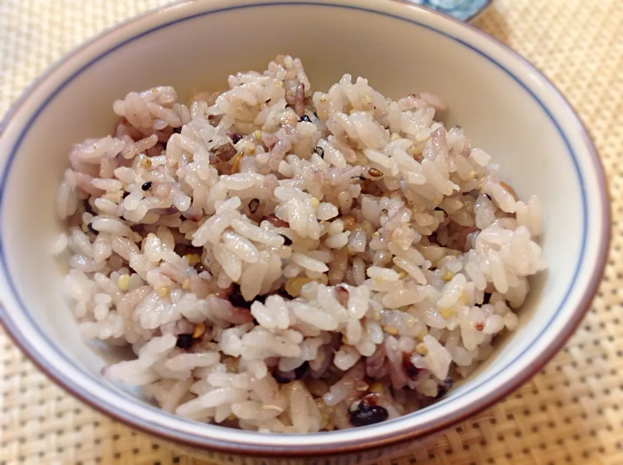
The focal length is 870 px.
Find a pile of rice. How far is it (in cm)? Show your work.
Pixel: (293, 250)
Edges: (63, 235), (538, 270)
Apparent size = sqrt((538 - 63)**2 + (270 - 235)**2) = 476 px
Real size ~ 9.6 cm
Depth = focal length * real size / apparent size = 870 * 9.6 / 476 = 17.5 cm
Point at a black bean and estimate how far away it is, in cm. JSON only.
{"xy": [368, 415], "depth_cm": 15.8}
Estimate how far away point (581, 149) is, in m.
0.170
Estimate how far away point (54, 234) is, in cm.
18.3
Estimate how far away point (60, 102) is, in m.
0.185
